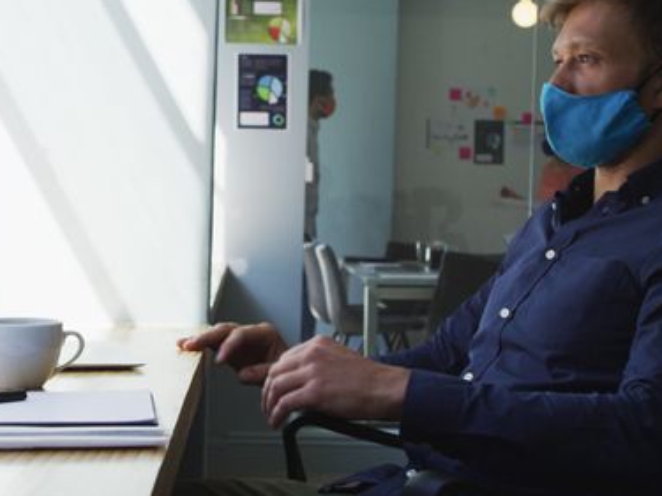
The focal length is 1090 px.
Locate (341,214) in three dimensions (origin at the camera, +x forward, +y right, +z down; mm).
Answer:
(5051, 49, -155)

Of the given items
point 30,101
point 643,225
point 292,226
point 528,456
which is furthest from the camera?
point 292,226

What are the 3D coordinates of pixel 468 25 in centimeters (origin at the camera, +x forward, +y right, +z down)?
(537, 68, -109)

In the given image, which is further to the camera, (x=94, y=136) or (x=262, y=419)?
(x=262, y=419)

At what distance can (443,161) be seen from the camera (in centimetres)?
536

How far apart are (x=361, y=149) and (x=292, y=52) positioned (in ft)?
5.42

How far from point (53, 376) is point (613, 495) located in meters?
0.74

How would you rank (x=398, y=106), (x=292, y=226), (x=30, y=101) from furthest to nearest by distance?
(x=398, y=106)
(x=292, y=226)
(x=30, y=101)

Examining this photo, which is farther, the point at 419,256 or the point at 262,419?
the point at 419,256

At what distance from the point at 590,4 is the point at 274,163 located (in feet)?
6.33

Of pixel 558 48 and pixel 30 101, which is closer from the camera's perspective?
pixel 558 48

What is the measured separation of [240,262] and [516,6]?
2453 millimetres

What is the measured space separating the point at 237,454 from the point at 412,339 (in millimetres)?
852

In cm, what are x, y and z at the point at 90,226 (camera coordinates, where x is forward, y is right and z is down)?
(212, -47, -4)

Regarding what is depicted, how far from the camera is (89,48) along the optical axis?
211 centimetres

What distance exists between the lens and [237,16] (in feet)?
11.4

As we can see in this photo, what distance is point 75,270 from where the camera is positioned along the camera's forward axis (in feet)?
6.91

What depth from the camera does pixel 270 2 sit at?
350 cm

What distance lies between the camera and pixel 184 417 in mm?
1179

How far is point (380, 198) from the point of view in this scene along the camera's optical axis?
5249 millimetres

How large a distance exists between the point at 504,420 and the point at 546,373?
239 millimetres

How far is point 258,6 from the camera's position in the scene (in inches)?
138

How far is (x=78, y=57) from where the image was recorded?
211cm
